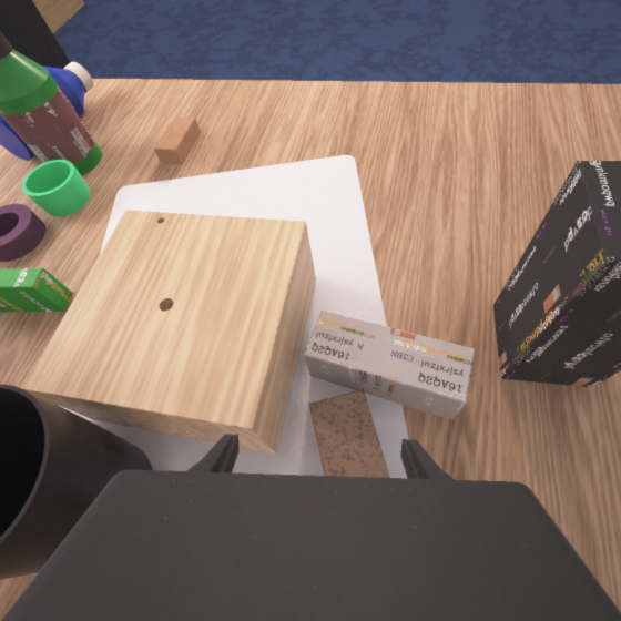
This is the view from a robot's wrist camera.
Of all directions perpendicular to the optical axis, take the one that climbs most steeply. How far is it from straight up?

59°.

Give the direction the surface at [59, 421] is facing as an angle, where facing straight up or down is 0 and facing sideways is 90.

89°.

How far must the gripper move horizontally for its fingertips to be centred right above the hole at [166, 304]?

12 centimetres.

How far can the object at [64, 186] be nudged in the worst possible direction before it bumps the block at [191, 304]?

13 centimetres.

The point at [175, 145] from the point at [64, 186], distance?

11 centimetres.

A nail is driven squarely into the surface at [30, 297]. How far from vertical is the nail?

90°.

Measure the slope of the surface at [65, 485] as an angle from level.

89°.

